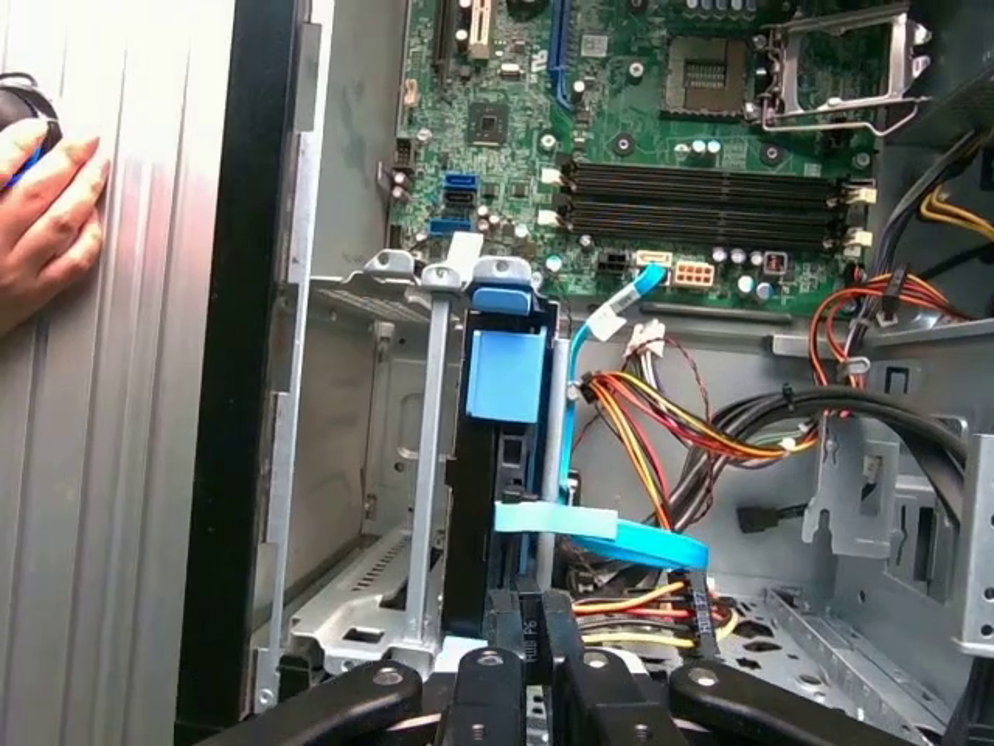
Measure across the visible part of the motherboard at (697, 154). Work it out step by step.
Physical span ≈ 24.1 cm
Endpoints: (397, 147), (874, 159)
Span in the image = √((874 − 397)² + (159 − 147)²) = 477 px
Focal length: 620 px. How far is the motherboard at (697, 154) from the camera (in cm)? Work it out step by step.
Distance from the camera = focal length × physical span ÷ span in the image = 620 × 24.1 ÷ 477 = 31.3 cm
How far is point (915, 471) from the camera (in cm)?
30.5
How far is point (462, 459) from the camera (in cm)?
18.6
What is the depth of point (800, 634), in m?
0.266
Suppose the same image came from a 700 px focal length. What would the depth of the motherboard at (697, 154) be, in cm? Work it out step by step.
Distance from the camera = focal length × physical span ÷ span in the image = 700 × 24.1 ÷ 477 = 35.4 cm
